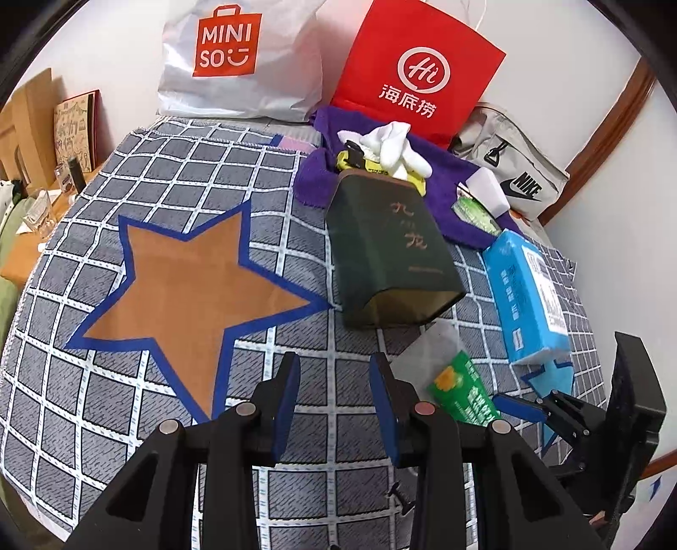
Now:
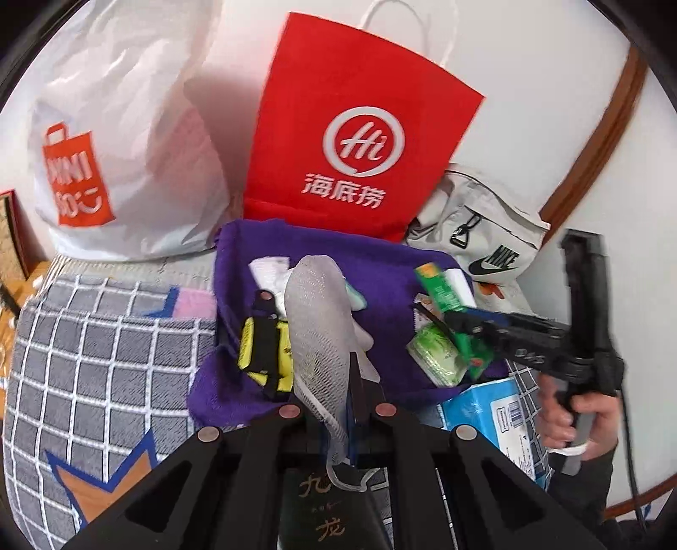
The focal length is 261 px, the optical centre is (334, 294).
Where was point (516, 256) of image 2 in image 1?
[539, 189]
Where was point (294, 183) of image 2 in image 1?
[373, 89]
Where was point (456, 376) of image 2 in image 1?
[492, 229]
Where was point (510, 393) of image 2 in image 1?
[537, 253]
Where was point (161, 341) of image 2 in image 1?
[268, 156]
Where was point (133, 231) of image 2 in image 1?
[261, 87]
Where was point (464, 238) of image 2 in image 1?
[496, 158]
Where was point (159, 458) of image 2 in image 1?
[253, 215]
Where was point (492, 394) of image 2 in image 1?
[522, 242]
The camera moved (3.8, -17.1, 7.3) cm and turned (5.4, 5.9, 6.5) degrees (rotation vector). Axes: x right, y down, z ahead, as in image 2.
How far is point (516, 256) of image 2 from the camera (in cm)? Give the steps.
Same point in image 1: (539, 189)
Lens distortion: too large to triangulate
Depth by eye ≈ 41.0 cm
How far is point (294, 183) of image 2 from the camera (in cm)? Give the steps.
Same point in image 1: (373, 89)
Lens distortion: too large to triangulate
Depth by eye ≈ 27.5 cm
